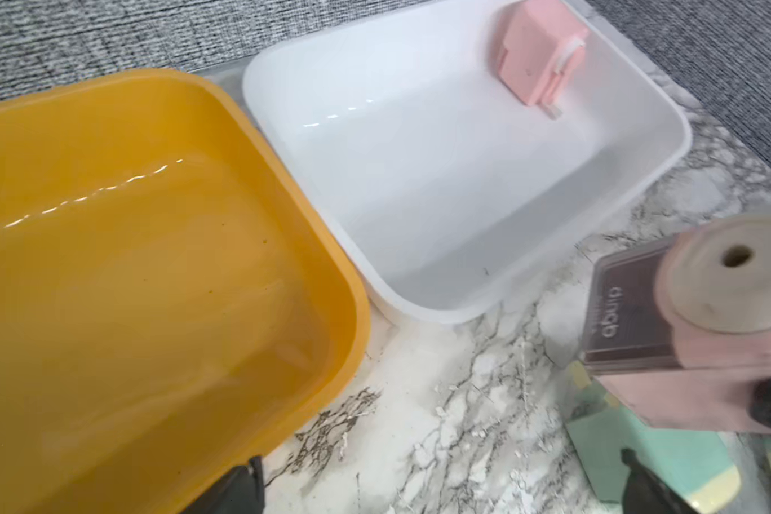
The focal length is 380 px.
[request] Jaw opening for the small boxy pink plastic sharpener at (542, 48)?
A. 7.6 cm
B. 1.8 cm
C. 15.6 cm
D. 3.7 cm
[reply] A. 7.6 cm
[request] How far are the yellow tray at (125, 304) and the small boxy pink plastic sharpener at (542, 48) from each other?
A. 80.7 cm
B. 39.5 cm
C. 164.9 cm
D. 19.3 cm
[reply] B. 39.5 cm
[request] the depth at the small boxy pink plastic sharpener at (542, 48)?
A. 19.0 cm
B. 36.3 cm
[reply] B. 36.3 cm
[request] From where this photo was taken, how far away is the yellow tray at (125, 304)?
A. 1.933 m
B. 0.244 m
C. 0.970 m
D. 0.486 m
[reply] B. 0.244 m
